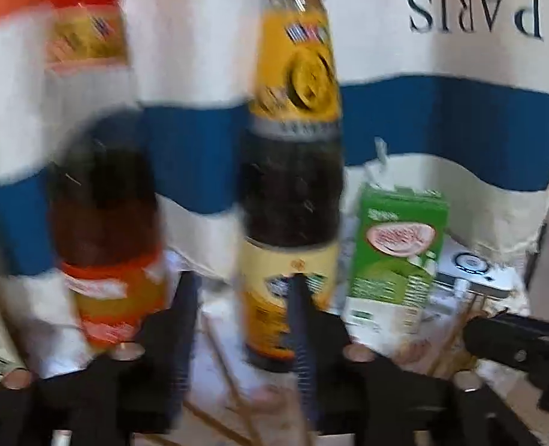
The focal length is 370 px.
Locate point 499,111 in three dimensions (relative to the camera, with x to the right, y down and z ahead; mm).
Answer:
(143, -65, 192)

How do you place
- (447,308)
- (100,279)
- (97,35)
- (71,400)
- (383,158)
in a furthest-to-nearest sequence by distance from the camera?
(447,308), (383,158), (100,279), (97,35), (71,400)

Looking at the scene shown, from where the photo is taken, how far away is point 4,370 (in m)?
0.162

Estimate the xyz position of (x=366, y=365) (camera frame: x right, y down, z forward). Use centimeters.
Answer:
(2.2, 3.4, 8.0)

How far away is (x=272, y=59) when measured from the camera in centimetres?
16.6

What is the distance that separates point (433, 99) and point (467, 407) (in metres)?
0.244

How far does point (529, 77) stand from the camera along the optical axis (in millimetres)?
171

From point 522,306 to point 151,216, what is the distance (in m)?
0.367

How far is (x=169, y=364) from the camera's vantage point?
83 mm

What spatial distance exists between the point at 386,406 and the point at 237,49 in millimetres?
169

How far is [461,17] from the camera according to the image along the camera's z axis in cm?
20.1

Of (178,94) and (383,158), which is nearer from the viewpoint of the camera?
(178,94)

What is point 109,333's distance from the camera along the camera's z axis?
0.595 ft

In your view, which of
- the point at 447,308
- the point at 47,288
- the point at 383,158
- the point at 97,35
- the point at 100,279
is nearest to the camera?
the point at 97,35

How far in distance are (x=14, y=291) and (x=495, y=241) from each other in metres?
0.312

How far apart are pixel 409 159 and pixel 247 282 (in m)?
0.162

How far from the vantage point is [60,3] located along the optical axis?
0.124m

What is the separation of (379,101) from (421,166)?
71mm

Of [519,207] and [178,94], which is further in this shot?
[519,207]

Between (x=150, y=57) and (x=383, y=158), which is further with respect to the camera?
(x=383, y=158)

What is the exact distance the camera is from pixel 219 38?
0.167 meters

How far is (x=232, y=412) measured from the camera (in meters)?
0.211

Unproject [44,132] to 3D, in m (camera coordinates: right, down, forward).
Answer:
(-0.113, -0.043, 0.153)
